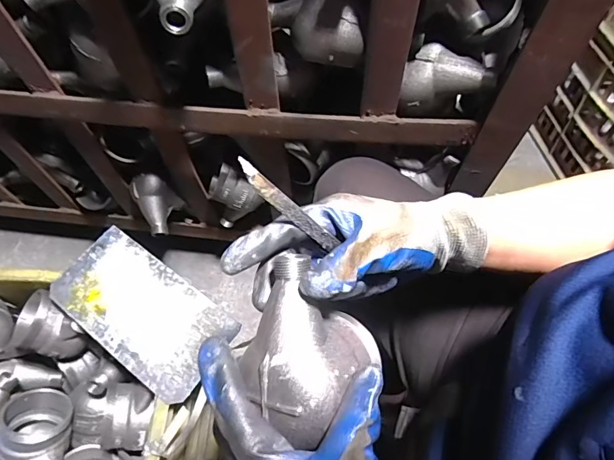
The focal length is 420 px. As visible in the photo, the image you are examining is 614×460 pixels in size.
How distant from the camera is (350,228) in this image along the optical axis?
0.995 ft

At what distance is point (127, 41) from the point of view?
0.432 m

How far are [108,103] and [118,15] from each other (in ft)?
0.413

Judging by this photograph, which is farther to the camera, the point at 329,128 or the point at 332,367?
the point at 329,128

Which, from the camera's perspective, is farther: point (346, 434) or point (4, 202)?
point (4, 202)

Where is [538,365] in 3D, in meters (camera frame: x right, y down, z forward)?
(0.130, 0.076, 0.237)

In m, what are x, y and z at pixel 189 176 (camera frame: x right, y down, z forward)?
(-0.173, -0.079, 0.621)

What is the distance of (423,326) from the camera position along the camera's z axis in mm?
444

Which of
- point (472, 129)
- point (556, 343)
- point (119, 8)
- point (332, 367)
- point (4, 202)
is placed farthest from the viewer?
point (4, 202)

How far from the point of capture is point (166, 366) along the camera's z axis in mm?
498

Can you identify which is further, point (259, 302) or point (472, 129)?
point (472, 129)

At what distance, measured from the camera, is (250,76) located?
44.4cm

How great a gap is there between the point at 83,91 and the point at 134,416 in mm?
409

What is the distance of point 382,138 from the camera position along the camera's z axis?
496mm

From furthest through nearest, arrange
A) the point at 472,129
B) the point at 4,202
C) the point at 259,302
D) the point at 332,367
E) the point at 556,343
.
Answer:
1. the point at 4,202
2. the point at 472,129
3. the point at 259,302
4. the point at 332,367
5. the point at 556,343

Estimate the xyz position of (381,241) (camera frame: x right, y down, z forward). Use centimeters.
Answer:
(4.9, 0.8, 28.1)

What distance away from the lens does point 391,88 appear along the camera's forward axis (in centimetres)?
43.8

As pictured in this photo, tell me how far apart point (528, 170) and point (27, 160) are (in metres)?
1.018

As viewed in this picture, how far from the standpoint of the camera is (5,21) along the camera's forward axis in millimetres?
425

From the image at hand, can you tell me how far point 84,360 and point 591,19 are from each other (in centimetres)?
72.1

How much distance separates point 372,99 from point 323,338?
0.928ft

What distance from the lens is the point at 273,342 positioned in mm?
270

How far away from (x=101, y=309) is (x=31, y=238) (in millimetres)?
541
